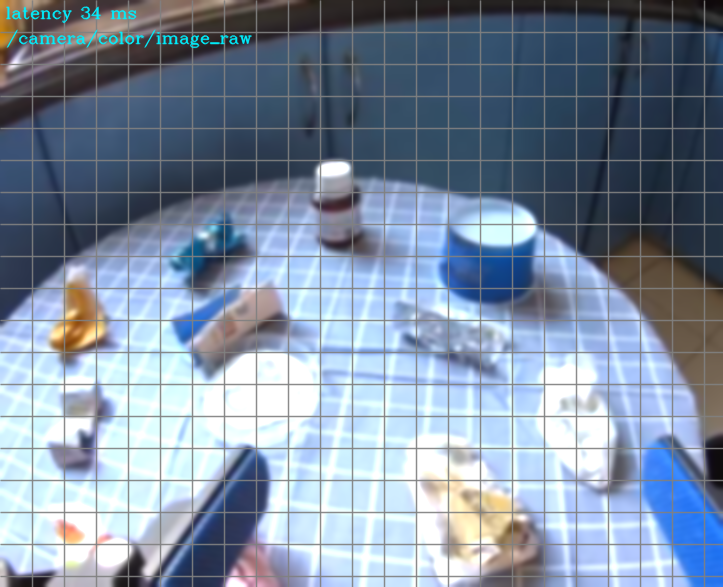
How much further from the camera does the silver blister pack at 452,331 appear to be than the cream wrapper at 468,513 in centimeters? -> 9.5 cm
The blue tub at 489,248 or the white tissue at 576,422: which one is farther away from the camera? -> the blue tub
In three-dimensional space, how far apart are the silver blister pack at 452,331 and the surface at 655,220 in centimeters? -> 139.3 cm
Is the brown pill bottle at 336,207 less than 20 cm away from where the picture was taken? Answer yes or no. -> no
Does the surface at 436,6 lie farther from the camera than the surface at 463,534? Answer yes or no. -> yes
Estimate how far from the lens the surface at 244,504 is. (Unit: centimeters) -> 10.1 cm
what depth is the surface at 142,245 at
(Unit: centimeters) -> 48.5 cm
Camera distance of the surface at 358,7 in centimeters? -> 60.9 cm
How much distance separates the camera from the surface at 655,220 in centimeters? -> 139.8 cm
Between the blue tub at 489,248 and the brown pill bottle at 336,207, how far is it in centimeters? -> 14.0 cm
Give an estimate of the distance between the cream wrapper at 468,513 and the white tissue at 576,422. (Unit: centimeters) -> 8.9 cm
